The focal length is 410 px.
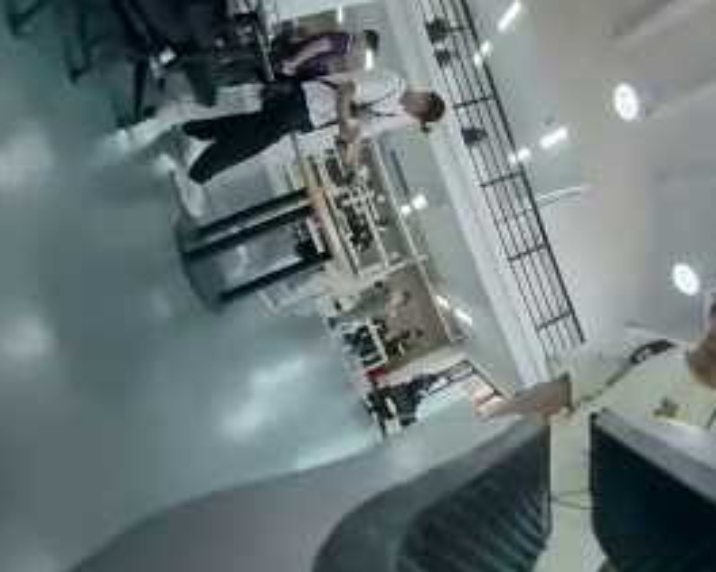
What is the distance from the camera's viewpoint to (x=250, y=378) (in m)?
2.813

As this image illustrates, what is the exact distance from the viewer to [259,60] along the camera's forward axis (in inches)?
73.96

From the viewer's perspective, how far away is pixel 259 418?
8.673 feet

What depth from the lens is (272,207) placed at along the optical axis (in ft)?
9.052
